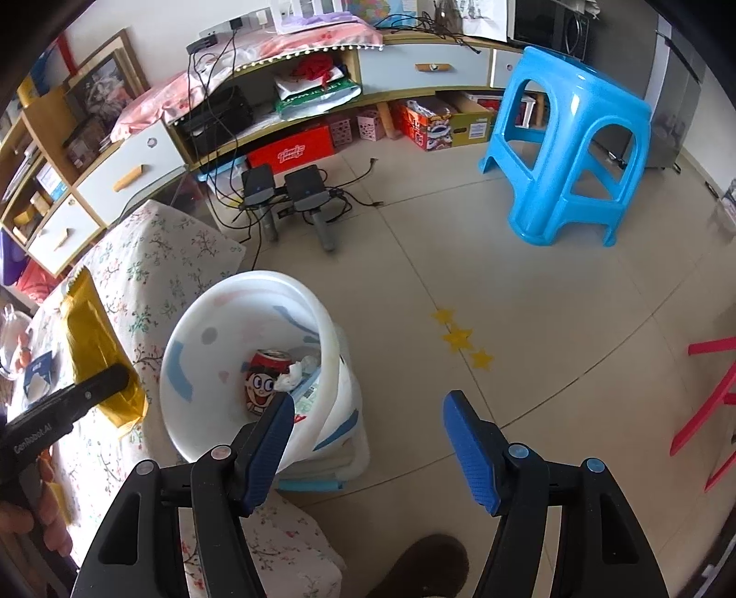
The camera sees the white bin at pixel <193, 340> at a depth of 259 millimeters.
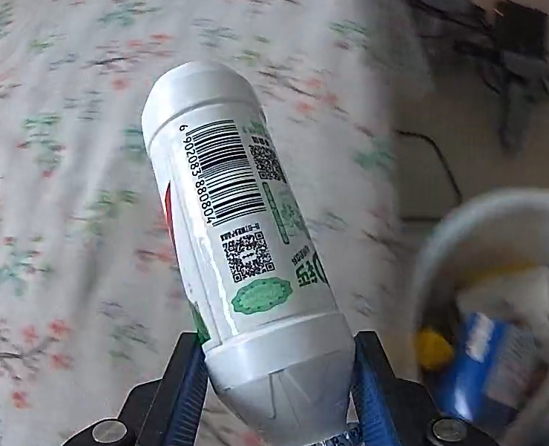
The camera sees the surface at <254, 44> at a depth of 286 millimeters.
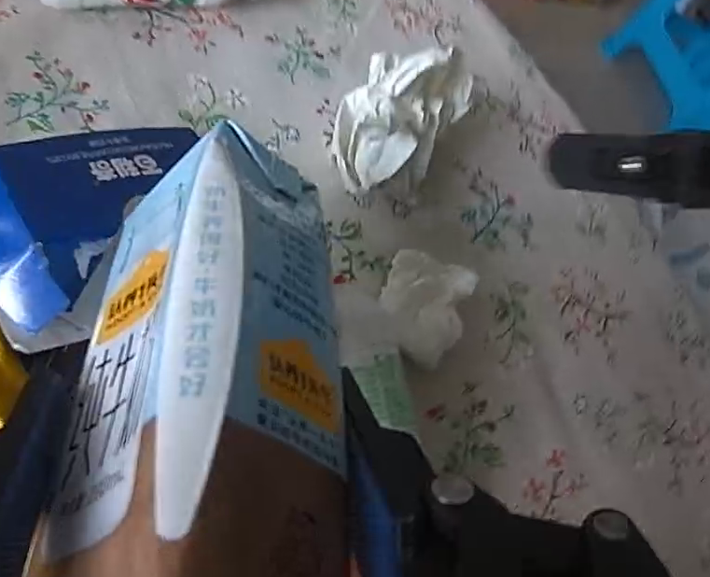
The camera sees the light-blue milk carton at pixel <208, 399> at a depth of 82 millimeters.
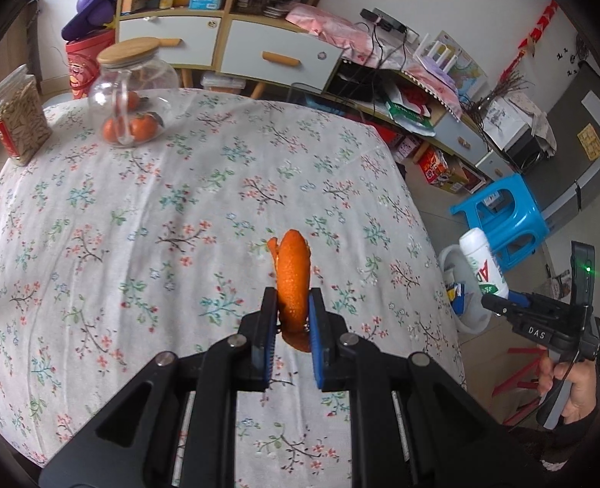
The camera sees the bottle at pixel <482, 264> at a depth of 213 millimeters.
